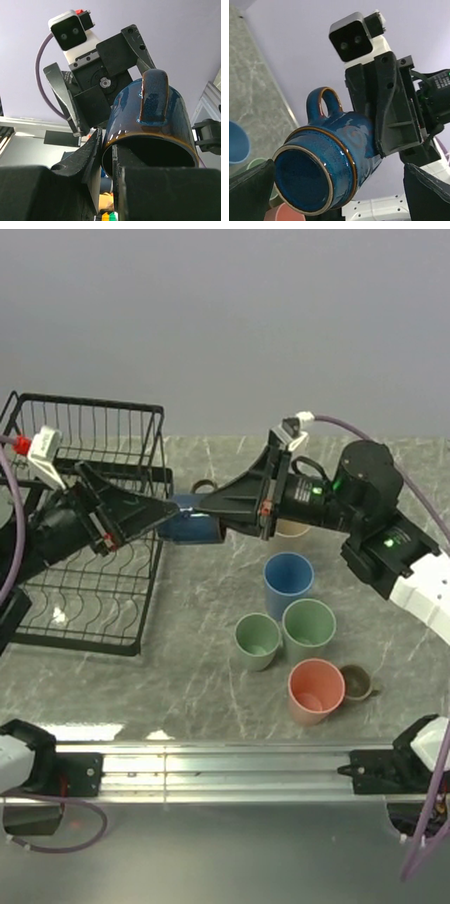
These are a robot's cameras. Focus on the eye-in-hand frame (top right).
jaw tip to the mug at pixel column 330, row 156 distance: 2.2 cm.
